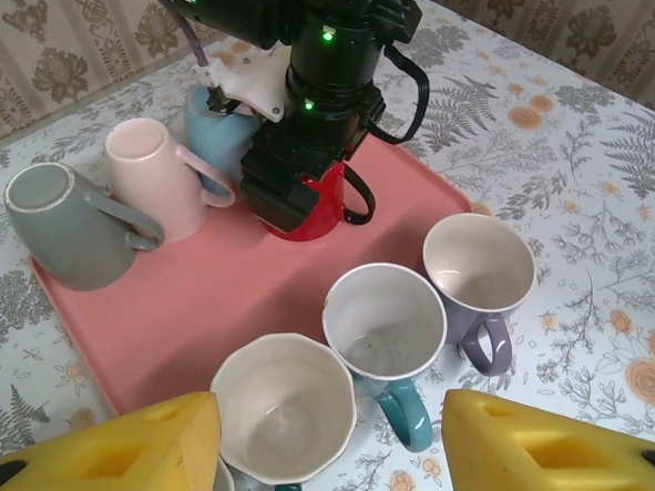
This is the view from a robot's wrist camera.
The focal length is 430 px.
further back: the spot at pixel <550, 143> or the grey mug at <64, 218>:
the spot at pixel <550, 143>
the tray at <187, 307> ↔ the pink mug at <159, 174> distance:
12.0 centimeters
viewer distance to the pink mug at <159, 174>:
36.4 centimeters
viewer distance to the spot at pixel <204, 347>:
36.9 centimeters
